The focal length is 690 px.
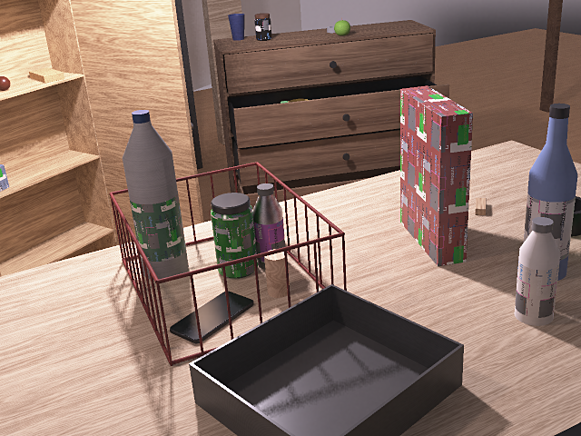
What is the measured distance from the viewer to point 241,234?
4.030 ft

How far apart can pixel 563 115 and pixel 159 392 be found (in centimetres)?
75.1

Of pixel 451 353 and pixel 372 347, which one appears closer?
pixel 451 353

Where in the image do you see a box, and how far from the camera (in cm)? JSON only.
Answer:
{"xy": [435, 173], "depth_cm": 120.3}

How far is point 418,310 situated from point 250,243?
326 mm

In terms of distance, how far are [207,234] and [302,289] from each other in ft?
1.037

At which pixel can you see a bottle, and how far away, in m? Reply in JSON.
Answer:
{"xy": [268, 222], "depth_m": 1.248}

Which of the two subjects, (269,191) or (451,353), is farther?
(269,191)

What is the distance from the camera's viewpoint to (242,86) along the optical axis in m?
2.598

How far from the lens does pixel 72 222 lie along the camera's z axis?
2470 mm

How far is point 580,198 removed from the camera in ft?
4.505

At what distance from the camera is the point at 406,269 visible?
1.257 meters

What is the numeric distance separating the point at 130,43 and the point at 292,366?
1355mm

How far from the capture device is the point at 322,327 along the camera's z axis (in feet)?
3.605

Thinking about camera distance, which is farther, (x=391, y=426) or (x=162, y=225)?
(x=162, y=225)

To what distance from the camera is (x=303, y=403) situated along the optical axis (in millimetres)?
935

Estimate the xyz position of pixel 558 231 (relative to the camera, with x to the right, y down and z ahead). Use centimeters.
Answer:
(44.8, 2.2, 114.4)

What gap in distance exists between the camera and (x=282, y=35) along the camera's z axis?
2.763 meters

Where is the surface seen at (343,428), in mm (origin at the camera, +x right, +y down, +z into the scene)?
(69, 272, 886)
